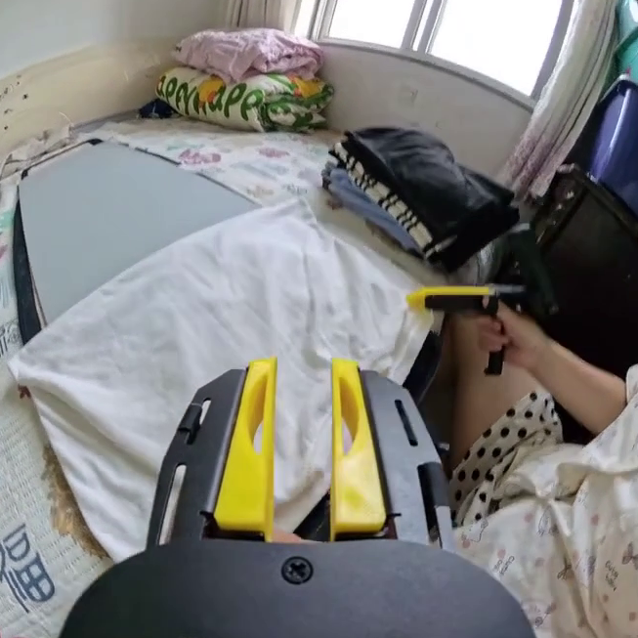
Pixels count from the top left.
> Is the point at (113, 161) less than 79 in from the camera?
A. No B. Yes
B
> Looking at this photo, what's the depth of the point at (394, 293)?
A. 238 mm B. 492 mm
B
